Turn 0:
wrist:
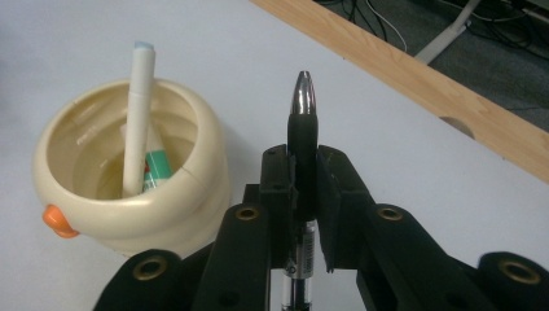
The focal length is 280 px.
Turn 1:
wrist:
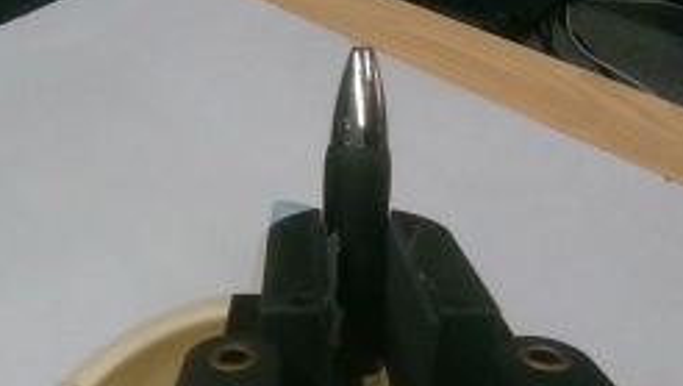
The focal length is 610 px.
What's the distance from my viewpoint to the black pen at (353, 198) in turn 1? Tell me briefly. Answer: I'd say 10.0 cm.
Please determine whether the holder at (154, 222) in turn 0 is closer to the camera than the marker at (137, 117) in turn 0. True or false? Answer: true
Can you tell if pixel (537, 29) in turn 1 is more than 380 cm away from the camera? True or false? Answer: false
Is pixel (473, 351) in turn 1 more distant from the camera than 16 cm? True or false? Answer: false
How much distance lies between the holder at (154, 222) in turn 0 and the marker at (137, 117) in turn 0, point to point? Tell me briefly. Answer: 6.5 cm
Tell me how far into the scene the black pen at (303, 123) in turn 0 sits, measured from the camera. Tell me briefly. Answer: 9.5 cm from the camera.
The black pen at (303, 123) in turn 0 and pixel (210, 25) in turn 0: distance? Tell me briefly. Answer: 31.9 cm
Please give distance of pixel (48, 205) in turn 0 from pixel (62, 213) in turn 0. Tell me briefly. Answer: Estimated: 0.9 cm.
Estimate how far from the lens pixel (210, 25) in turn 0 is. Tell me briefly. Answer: About 35.8 cm from the camera.
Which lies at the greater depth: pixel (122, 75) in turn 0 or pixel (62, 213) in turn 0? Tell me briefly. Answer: Pixel (122, 75) in turn 0, I'd say.
